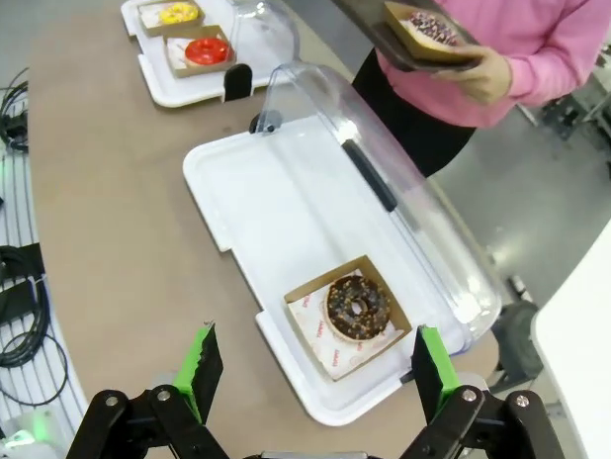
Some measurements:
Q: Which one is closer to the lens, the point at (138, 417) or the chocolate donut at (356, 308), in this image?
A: the point at (138, 417)
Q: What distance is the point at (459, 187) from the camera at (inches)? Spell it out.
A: seventy-nine inches
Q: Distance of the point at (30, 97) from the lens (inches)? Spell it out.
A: twenty-one inches
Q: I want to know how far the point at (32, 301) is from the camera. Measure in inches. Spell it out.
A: twenty inches
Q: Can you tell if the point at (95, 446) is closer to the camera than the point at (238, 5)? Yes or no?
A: yes
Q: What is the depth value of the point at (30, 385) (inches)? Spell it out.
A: eighteen inches
